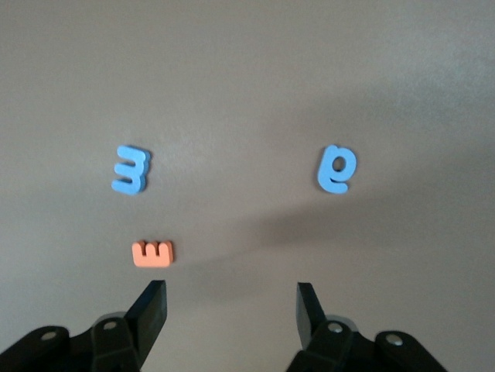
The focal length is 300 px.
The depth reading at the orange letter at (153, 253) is 244 millimeters.
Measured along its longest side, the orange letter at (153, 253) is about 35 millimeters.
